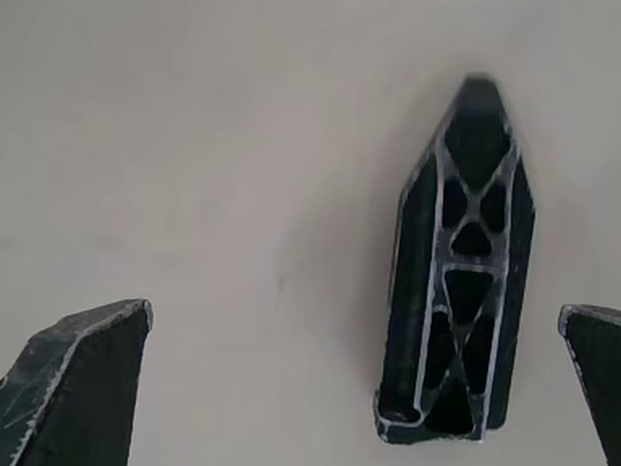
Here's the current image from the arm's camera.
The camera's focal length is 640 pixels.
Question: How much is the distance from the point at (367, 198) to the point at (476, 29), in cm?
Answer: around 4.2 centimetres

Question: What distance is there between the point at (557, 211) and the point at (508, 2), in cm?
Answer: around 4.5 centimetres

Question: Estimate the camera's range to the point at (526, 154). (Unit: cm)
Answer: around 13.5 centimetres

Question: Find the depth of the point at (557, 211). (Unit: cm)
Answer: around 13.4 centimetres

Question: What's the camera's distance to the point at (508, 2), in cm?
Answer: around 13.2 centimetres

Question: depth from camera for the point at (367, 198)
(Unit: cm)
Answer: around 14.2 centimetres

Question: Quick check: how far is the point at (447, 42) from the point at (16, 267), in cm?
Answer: around 11.5 centimetres

